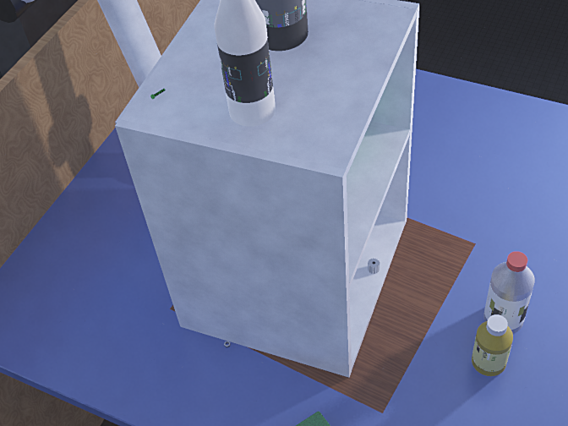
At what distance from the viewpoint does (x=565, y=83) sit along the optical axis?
2784mm

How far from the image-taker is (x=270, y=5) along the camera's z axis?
1.076 meters

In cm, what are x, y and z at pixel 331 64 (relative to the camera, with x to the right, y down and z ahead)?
(6.4, -19.9, 110.7)

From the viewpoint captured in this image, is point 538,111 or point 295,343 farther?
point 538,111

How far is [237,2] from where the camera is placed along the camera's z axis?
0.916 meters

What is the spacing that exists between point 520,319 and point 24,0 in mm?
1009

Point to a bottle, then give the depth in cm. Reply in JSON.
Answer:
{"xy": [492, 346], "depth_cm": 127.1}

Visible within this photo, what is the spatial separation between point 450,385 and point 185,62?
658 millimetres

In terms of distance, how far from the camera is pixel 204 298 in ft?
4.355

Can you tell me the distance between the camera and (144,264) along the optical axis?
1531mm

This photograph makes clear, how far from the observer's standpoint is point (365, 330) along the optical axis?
55.03 inches

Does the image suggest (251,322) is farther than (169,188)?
Yes

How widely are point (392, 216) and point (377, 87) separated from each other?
0.501 meters

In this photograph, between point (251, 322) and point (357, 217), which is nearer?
point (357, 217)

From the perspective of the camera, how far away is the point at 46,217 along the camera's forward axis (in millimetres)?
1623

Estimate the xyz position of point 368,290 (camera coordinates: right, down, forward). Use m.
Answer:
(0.148, 0.135, 1.440)

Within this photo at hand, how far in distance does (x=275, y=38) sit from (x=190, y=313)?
0.505 meters

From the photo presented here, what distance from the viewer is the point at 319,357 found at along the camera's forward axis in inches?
52.65
